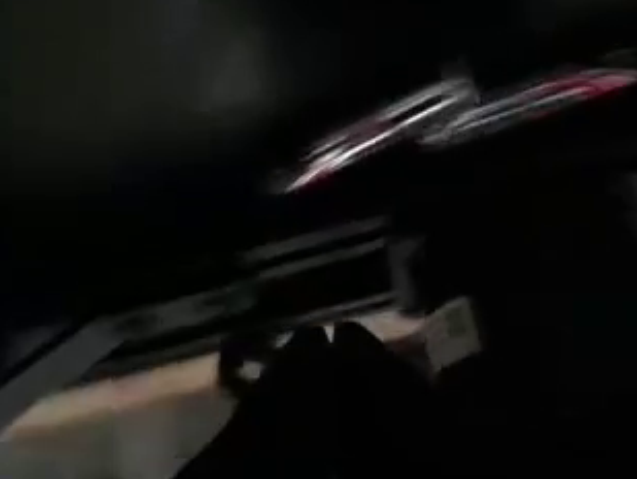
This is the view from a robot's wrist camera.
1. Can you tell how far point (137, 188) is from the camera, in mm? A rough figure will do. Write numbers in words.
one hundred forty-two millimetres
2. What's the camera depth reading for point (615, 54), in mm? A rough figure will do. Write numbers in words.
one hundred forty-eight millimetres
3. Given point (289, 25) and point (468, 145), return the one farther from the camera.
point (468, 145)
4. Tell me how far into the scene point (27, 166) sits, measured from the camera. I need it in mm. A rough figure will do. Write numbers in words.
one hundred twenty-five millimetres
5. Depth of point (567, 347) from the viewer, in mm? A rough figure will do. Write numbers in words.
one hundred twenty-three millimetres
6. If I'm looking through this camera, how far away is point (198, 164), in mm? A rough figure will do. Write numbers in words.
one hundred forty-one millimetres
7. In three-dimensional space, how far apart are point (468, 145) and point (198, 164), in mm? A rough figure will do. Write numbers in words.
fifty-eight millimetres
